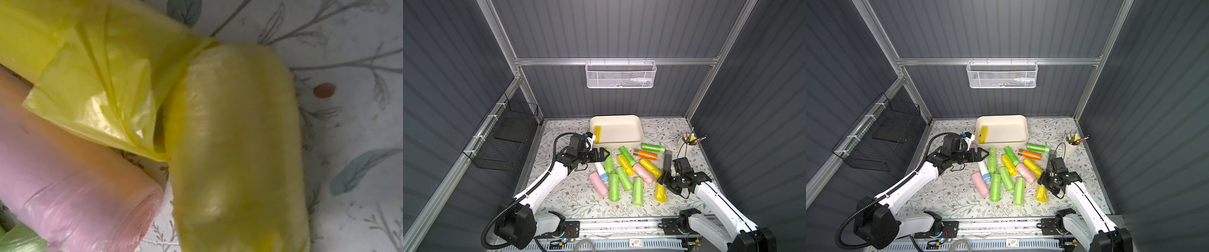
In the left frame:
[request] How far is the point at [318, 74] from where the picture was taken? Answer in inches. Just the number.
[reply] 4.6
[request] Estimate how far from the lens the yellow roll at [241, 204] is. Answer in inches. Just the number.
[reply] 3.5
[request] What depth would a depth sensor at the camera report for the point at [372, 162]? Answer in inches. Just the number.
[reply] 4.5
